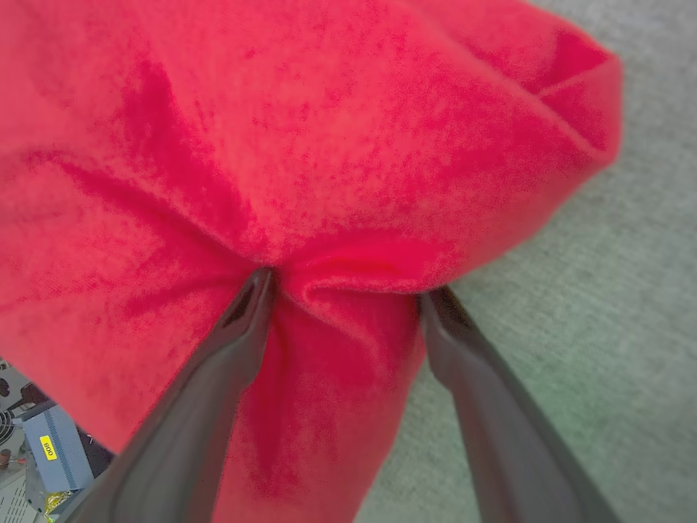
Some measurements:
In camera coordinates, the surface at <384, 451> has a depth of 10.5 centimeters.
The surface at <625, 196> is at a depth of 7.9 centimeters.
The camera is separated from the surface at <640, 492> by 9.0 centimeters.
In camera coordinates, the surface at <610, 255> has a depth of 8.2 centimeters.
The picture puts the surface at <671, 41> at a depth of 7.2 centimeters.
The estimated depth of the surface at <252, 311> from the camera is 8.7 centimeters.
The camera is separated from the surface at <396, 374> by 10.0 centimeters.
